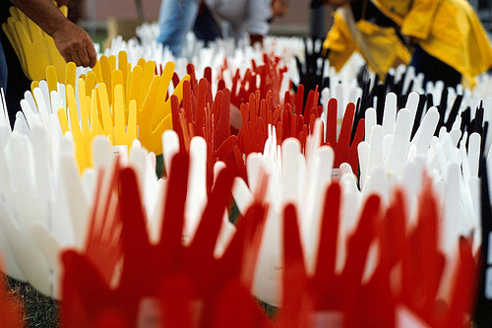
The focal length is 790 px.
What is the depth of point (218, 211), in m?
0.779
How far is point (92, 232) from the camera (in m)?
0.780
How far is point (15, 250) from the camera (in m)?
0.844
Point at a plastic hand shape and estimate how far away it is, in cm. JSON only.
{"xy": [163, 256], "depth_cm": 77.3}
